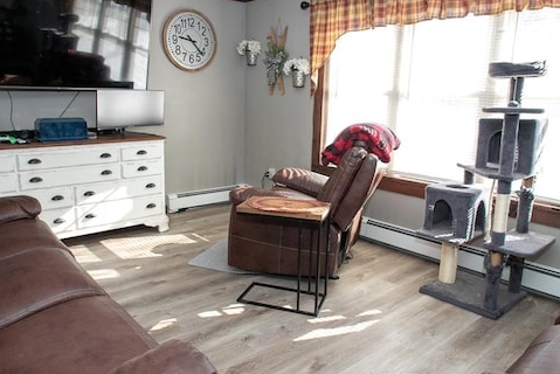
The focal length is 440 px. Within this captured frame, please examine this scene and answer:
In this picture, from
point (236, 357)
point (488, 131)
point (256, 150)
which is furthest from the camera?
point (256, 150)

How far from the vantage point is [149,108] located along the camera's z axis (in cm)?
397

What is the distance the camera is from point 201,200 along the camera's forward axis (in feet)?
15.5

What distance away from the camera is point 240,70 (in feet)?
16.2

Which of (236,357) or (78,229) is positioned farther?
(78,229)

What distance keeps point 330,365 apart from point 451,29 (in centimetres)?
246

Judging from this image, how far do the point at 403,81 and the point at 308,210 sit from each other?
179 centimetres

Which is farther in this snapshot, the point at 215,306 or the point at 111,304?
the point at 215,306

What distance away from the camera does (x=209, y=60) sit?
15.3 feet

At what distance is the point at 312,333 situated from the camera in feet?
7.69

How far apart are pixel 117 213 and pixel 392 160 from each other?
2356 millimetres

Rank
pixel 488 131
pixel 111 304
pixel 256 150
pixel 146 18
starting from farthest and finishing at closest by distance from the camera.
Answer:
pixel 256 150
pixel 146 18
pixel 488 131
pixel 111 304

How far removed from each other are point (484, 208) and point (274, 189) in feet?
4.64

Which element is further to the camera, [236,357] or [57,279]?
[236,357]

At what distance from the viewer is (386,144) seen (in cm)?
313

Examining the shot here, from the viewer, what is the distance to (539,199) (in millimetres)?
2884

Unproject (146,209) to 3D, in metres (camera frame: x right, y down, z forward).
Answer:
(-1.17, 0.20, 3.81)

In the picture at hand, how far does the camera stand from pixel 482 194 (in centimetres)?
272

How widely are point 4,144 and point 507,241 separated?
11.2ft

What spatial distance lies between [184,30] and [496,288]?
3.61m

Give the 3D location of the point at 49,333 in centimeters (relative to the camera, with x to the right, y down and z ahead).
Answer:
(-69, 44, 130)

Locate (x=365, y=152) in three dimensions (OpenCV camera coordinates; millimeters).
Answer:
(519, -210, 2685)

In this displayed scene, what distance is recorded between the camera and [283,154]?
4.64 meters
